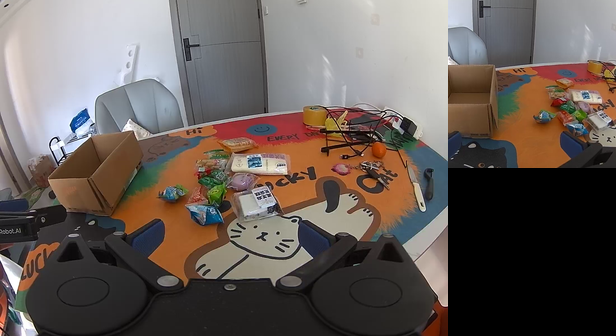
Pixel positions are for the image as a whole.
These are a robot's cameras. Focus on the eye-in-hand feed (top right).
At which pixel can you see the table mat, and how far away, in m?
(529, 143), 0.316 m

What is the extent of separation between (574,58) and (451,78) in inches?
49.09

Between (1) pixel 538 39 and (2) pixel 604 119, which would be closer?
(2) pixel 604 119

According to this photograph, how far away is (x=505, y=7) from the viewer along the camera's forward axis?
5.910 feet

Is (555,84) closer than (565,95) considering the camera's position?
No

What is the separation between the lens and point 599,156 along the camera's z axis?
0.082 meters

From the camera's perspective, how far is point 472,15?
1666 millimetres

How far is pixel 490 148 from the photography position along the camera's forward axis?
29.0cm

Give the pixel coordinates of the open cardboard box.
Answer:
(460,101)

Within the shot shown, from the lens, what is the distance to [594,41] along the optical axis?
3.828 feet

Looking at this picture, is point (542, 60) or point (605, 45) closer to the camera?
point (605, 45)

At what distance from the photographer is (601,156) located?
0.082 m

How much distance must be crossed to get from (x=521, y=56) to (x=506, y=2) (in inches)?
32.94

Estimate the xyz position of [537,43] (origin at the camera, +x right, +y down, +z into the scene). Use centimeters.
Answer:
(8.9, -57.1, 210.4)

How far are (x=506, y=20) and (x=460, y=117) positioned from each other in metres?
1.884

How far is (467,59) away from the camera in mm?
981

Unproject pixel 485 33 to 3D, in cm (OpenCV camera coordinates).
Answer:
(-60.1, -68.1, 185.0)

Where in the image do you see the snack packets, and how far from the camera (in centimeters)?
(572, 106), 40.8 centimeters

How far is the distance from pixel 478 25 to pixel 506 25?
1.201ft

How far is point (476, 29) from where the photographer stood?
5.811ft
